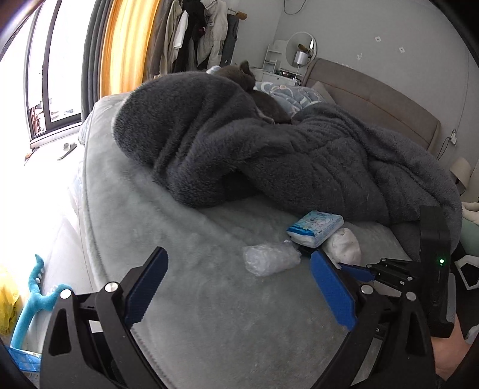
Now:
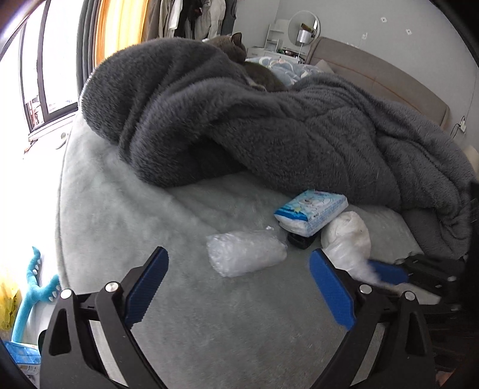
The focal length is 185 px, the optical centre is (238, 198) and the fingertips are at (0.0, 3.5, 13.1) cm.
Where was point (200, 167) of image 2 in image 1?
[226, 192]
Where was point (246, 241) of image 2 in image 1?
[274, 249]
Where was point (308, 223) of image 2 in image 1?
[314, 238]
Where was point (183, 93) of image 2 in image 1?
[223, 133]
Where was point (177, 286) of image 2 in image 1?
[223, 286]
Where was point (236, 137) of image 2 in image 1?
[262, 172]
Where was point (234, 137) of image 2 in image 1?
[261, 172]
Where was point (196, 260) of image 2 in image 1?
[235, 266]
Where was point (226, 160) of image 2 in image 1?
[246, 187]
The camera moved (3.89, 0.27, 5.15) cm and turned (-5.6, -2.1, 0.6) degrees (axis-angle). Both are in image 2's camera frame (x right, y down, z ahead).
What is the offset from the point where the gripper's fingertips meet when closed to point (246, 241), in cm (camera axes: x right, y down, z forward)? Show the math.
In image 1: (274, 249)
Lens distortion: small
With the camera's turn undone = (274, 249) rotated by (5.6, 2.1, -0.6) degrees = (281, 230)
Shift in x = 281 − 246 = 35 px
Pixels from centre = 281 − 238 = 43 px
Depth = (focal length × move right − pixels from centre × move ahead) ÷ shift = (185 × 3.89 − 43 × 5.15) ÷ 35 = (719.65 − 221.45) ÷ 35 = 498.2 ÷ 35 = 14.2 cm
Right of the camera = (x − centre x) × depth ÷ focal length = (246 − 238) × 14.2 ÷ 185 = 0.6 cm
Down from the camera = (y − centre y) × depth ÷ focal length = (241 − 198) × 14.2 ÷ 185 = 3.3 cm
Offset = (right, down, depth) − fingertips = (0.6, 3.3, 14.2) − (0.0, 3.5, 13.1) = (0.6, -0.2, 1.1) cm
Between the fingers? maybe
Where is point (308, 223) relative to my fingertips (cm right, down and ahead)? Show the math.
In image 1: (314, 238)
Lens distortion: too large to triangulate
Depth ≈ 16.4 cm
Right of the camera ≈ 6.6 cm
Down from the camera ≈ 2.4 cm
Offset = (right, down, depth) − fingertips = (6.6, 2.4, 16.4) − (0.0, 3.5, 13.1) = (6.6, -1.1, 3.3) cm
Between the fingers? no
